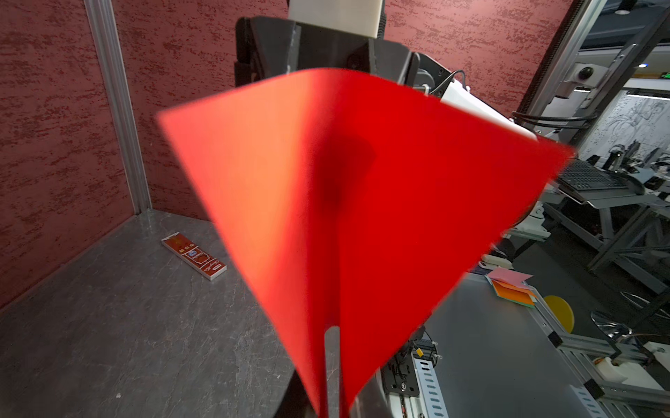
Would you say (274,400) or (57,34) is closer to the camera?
(274,400)

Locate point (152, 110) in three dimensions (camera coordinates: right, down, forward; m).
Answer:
(-0.485, -0.244, 0.634)

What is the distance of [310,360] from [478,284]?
2.897 feet

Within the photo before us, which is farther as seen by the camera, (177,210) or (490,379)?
(177,210)

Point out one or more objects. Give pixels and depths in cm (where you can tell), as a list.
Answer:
- red-brown printed card (194, 255): 62.1 cm
- sheet (344, 199)

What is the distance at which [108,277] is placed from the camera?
1.738ft

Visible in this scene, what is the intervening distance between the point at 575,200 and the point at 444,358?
434mm

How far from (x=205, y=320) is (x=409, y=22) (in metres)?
0.757

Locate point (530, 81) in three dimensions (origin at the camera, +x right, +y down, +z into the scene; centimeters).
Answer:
(47.8, -28.5, 56.7)

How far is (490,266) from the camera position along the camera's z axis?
826 mm

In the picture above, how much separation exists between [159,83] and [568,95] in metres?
1.003

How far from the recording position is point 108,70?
567 mm

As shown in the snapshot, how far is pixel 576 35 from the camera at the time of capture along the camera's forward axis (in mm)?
498

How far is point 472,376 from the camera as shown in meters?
0.514

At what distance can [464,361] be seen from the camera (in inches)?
21.28

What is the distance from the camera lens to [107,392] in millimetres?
373

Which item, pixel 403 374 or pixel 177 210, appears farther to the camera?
pixel 177 210

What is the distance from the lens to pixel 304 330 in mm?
59
